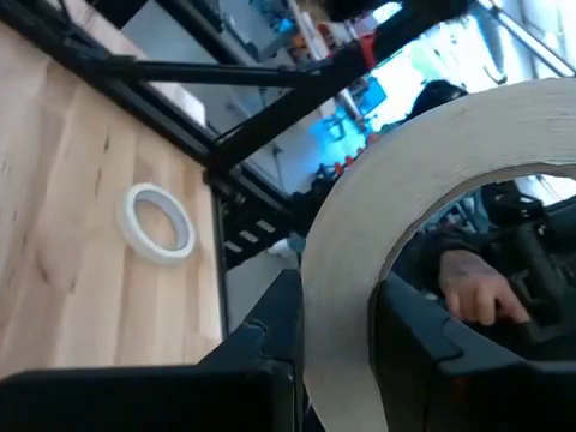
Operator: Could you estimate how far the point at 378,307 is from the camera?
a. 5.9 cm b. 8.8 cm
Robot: b
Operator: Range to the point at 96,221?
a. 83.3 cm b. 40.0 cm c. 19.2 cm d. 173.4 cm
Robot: b
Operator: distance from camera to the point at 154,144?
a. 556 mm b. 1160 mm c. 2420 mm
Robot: a
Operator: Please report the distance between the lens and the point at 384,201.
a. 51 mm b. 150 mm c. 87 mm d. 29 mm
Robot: c
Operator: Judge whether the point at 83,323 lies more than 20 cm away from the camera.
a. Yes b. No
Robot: a
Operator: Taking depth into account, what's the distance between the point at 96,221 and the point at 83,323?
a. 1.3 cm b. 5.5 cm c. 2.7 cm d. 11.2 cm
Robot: d
